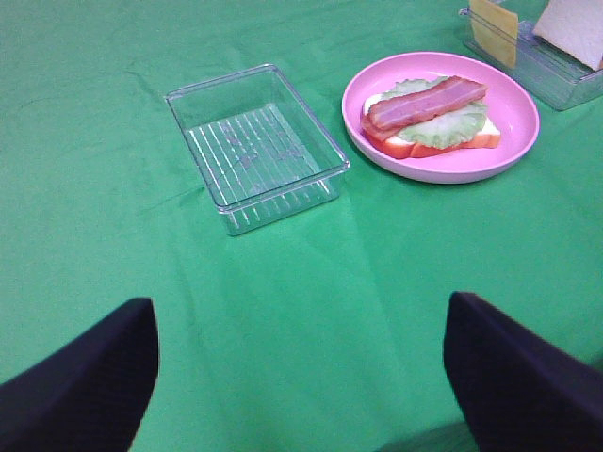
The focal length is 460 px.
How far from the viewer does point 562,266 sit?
41.5cm

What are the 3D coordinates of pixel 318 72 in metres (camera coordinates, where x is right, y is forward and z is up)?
(0.025, 0.615, 0.175)

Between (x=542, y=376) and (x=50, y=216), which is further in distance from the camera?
(x=50, y=216)

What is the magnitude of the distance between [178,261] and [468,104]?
350 mm

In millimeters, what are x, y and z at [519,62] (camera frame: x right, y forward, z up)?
(273, 583, 178)

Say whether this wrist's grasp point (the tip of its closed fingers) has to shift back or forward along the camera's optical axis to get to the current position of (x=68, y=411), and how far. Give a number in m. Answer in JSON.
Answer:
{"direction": "back", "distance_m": 0.044}

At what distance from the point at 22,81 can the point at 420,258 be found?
0.552 metres

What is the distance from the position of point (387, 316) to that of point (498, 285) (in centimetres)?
10.3

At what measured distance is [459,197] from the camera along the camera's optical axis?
469 millimetres

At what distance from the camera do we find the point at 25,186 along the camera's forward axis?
1.614 ft

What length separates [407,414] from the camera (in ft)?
1.108

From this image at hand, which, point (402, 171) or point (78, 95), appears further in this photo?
point (78, 95)

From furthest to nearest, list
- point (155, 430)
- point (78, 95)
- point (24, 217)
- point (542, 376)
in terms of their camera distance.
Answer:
point (78, 95)
point (24, 217)
point (155, 430)
point (542, 376)

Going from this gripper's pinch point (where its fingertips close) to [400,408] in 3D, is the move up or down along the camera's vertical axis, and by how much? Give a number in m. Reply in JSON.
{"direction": "down", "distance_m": 0.116}

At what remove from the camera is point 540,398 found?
0.079 metres

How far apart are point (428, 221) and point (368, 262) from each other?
77 mm

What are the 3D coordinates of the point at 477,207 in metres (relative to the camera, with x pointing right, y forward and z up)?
(0.175, 0.461, -0.002)

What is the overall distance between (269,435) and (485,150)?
0.362m

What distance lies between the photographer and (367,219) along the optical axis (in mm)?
453

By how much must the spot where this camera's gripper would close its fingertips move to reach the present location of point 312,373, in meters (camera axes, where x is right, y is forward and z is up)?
(0.010, 0.237, -0.097)

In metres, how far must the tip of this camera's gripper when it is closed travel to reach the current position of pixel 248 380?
0.258

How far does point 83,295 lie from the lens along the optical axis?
406 millimetres

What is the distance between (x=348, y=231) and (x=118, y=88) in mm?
365

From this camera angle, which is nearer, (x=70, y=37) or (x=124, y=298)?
(x=124, y=298)

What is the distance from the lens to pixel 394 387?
0.350m

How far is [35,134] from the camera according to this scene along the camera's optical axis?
0.547m

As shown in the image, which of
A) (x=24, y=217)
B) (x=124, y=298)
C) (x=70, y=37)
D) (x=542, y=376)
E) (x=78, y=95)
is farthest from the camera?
(x=70, y=37)
